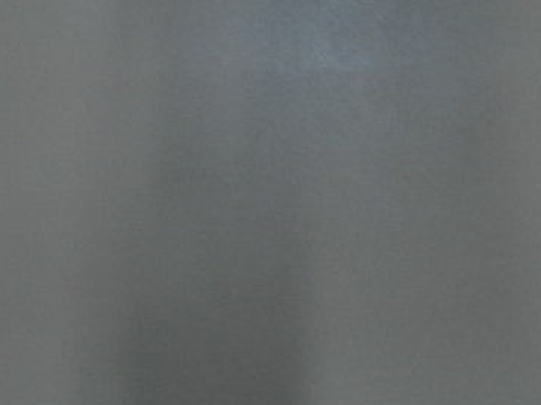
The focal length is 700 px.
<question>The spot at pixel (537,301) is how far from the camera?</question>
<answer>36.1 cm.</answer>
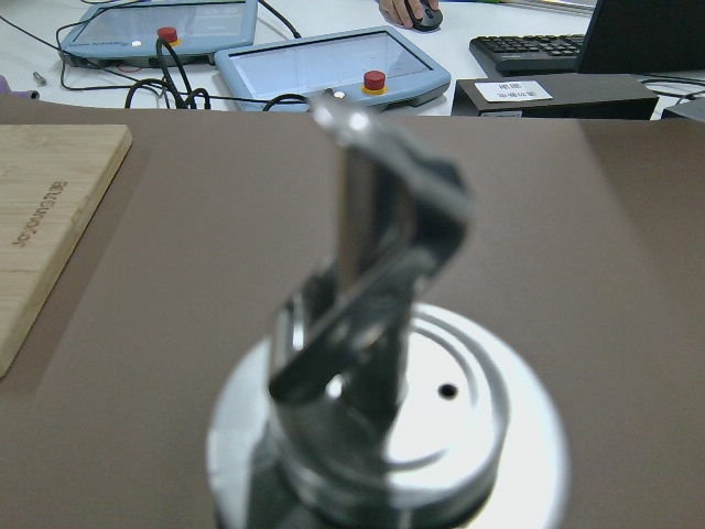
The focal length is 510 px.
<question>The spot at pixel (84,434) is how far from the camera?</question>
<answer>24.3 cm.</answer>
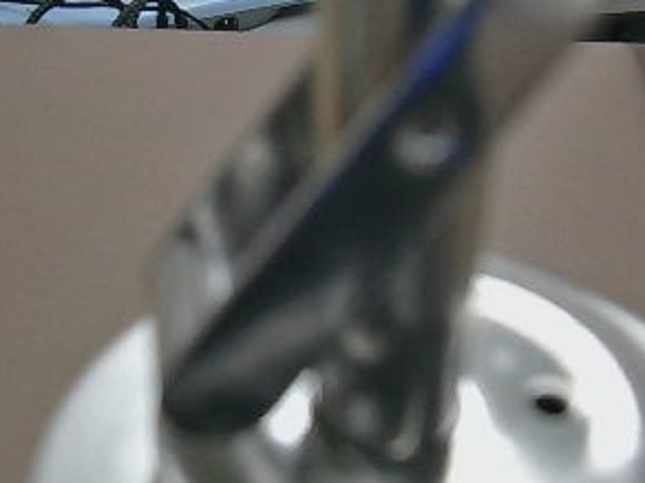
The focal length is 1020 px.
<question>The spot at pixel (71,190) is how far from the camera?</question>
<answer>39.6 cm.</answer>
